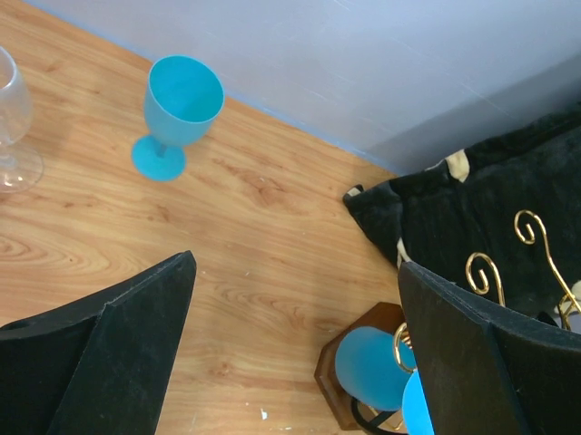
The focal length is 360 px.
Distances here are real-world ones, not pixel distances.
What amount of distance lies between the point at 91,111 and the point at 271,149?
0.278 meters

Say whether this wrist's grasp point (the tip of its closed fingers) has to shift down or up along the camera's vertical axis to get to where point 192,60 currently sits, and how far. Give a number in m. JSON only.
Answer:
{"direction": "up", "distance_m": 0.198}

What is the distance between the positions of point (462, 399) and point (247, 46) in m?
0.543

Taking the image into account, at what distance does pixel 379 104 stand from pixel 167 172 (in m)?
0.366

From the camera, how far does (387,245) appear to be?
2.044 feet

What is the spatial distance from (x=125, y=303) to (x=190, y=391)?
40.4cm

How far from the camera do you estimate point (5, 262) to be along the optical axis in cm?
38.6

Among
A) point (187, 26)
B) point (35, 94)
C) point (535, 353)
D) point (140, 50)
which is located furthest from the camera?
point (140, 50)

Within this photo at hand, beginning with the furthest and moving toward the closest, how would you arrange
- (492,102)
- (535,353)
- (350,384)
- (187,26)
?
1. (492,102)
2. (187,26)
3. (350,384)
4. (535,353)

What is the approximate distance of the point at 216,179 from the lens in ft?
1.799

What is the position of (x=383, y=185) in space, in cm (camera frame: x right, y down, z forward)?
(15.5, -6.3, 62.9)

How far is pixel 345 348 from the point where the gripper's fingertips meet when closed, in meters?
0.294

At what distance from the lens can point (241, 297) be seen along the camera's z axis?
50.8 cm

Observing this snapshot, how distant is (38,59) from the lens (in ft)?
1.547

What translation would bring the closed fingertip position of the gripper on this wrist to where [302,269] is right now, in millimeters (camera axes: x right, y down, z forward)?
(12, 61, 426)

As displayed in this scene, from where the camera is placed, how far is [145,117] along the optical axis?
0.397 metres

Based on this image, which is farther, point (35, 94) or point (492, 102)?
point (492, 102)

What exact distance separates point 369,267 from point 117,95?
0.496 meters

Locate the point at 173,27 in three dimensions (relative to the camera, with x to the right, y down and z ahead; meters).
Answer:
(-0.176, -0.278, 0.505)

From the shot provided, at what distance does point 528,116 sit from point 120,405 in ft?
2.346

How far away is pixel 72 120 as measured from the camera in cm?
46.8

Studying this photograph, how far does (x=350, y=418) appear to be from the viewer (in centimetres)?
51.3

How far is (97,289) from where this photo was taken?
1.385ft

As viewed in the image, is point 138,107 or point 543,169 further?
point 138,107

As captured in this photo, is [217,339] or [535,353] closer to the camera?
[535,353]

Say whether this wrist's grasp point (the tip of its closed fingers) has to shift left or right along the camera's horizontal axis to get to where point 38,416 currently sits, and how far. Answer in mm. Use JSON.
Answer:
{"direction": "left", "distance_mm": 48}

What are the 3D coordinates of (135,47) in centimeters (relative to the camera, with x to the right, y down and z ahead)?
(-24.7, -26.7, 54.0)
